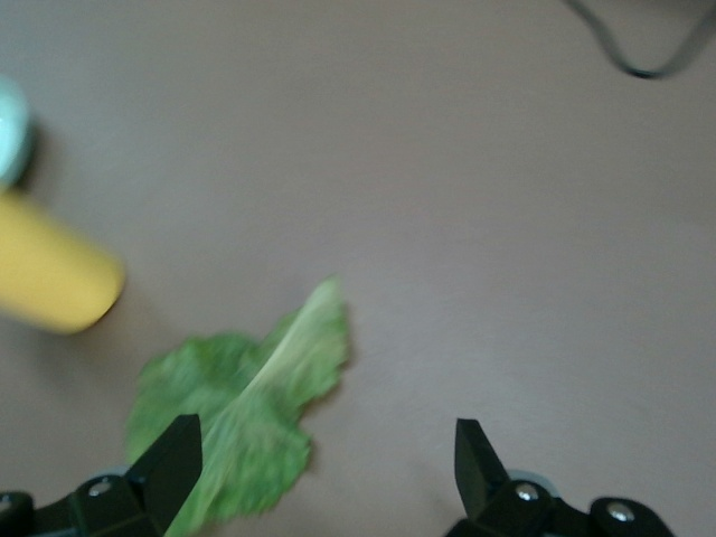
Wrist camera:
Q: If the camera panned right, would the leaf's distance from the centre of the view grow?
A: yes
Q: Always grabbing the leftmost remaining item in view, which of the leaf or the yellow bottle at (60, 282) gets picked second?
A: the leaf
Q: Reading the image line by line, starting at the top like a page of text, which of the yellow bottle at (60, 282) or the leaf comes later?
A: the leaf
